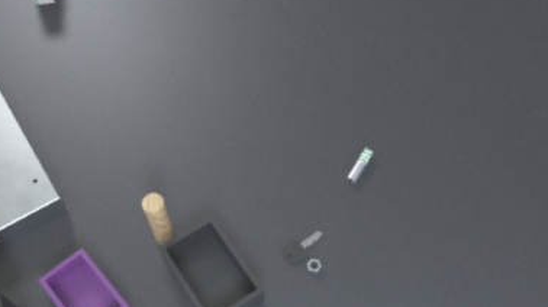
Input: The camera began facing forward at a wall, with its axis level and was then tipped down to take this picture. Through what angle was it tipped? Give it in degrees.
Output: 58 degrees
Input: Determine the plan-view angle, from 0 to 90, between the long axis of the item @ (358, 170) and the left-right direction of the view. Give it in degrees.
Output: 59 degrees
